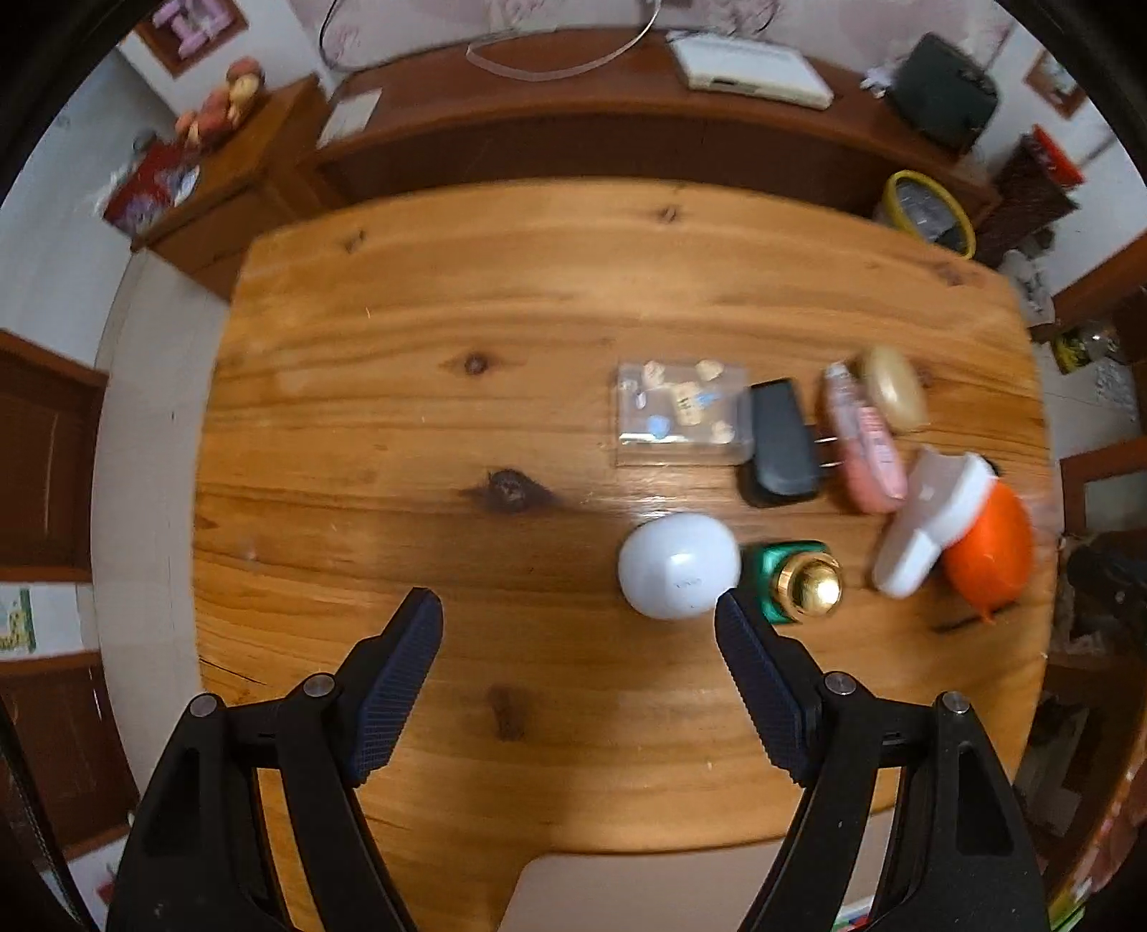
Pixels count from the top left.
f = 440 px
**Can you estimate how far the pink bottle located at column 864, row 441 is from the wooden table located at column 429, row 401 in inches? A rough figure will do.**
9

**In the actual world, the gold round lid located at column 815, row 588 is how far from the black charger located at column 781, row 445 in inches? A rough figure will do.**
3

**Find the depth of the dark wooden sideboard located at column 573, row 136. Use inches. A rough figure will do.**
27

**Looking at the white egg-shaped case located at column 678, row 566, how wide is it in inches? A rough figure will do.**
2

